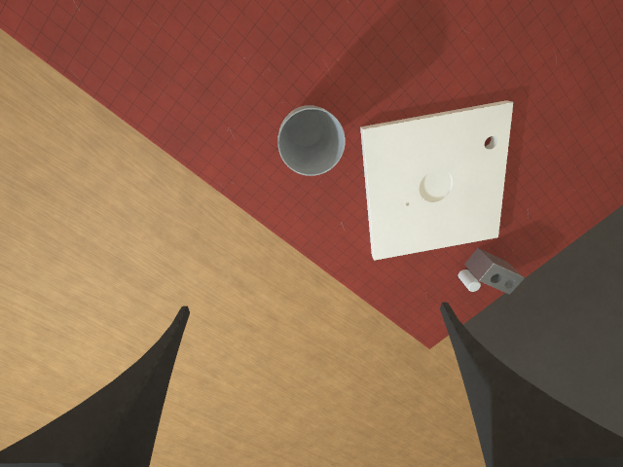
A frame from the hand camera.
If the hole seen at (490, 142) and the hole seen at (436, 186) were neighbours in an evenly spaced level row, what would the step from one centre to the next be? ~9.1 centimetres
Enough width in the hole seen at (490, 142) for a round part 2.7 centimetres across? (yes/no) no
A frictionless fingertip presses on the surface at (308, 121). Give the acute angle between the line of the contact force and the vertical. ~0 deg
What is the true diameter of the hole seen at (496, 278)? ~1.8 centimetres
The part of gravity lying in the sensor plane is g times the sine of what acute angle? ~28 deg
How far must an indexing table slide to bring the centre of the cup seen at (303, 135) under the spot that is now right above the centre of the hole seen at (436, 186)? ~20.3 centimetres
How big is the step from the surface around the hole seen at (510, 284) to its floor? ~0.8 centimetres
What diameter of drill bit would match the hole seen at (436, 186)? ~4.9 centimetres
